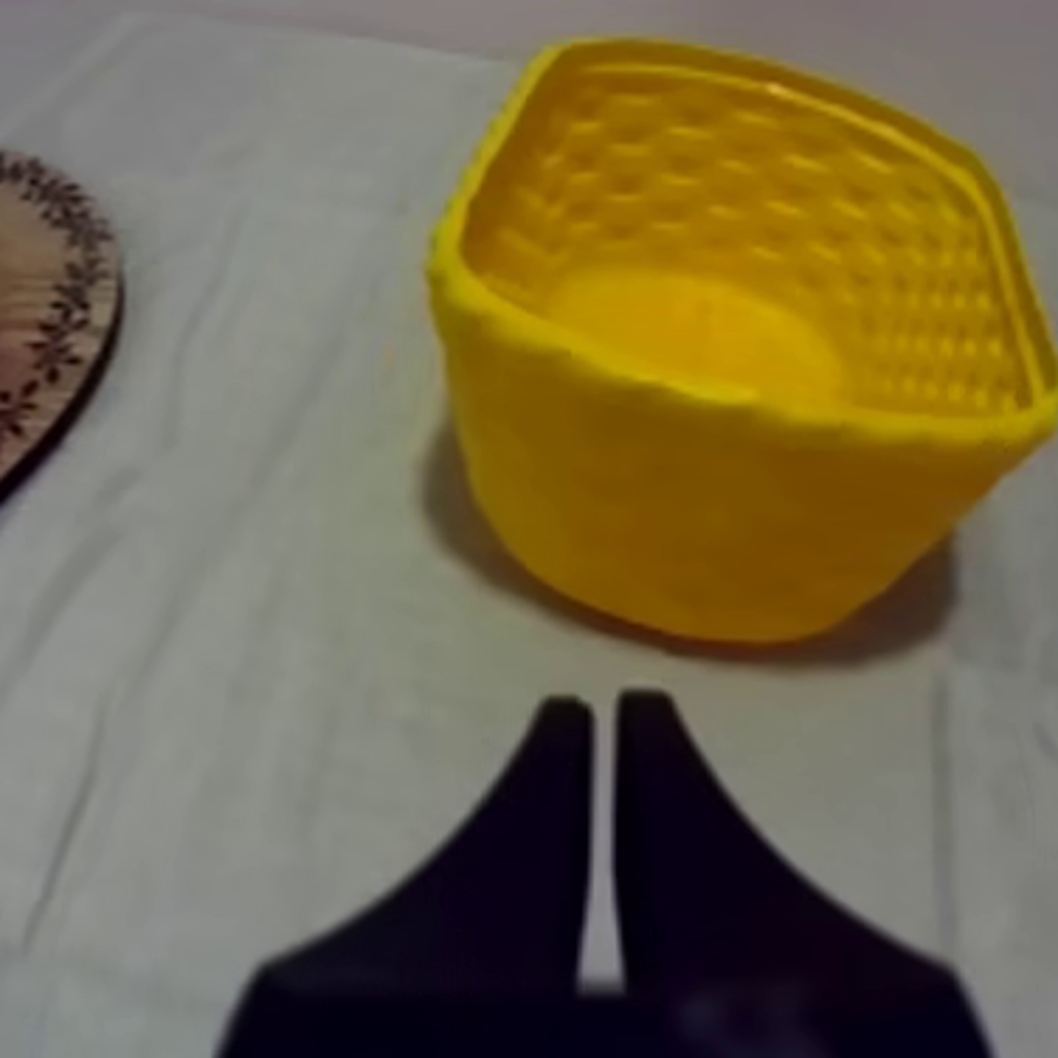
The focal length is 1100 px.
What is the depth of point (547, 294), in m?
0.425
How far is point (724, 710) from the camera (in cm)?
32.2
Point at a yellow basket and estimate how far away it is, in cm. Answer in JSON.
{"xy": [763, 443], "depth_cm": 25.7}
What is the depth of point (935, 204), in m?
0.401
